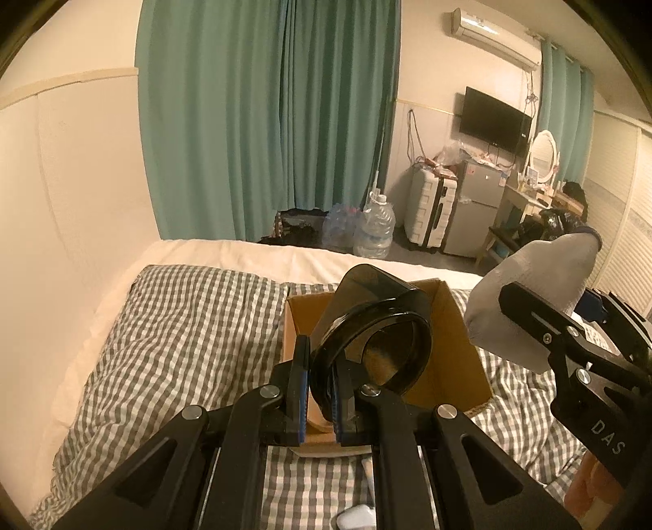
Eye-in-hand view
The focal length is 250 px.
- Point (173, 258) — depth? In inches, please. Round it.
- 24in.
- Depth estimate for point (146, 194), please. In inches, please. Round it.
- 22in.
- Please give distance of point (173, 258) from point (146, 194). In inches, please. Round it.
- 8in.
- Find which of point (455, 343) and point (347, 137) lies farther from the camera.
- Point (347, 137).
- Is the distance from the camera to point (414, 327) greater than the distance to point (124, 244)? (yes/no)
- No.
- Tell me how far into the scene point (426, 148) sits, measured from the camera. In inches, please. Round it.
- 67in.
